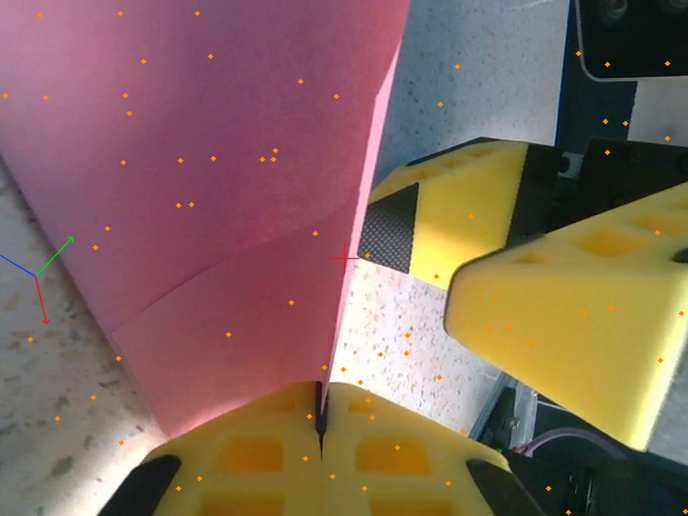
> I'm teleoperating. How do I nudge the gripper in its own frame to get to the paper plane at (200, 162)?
Left 0.9 inches, up 1.9 inches and forward 0.6 inches
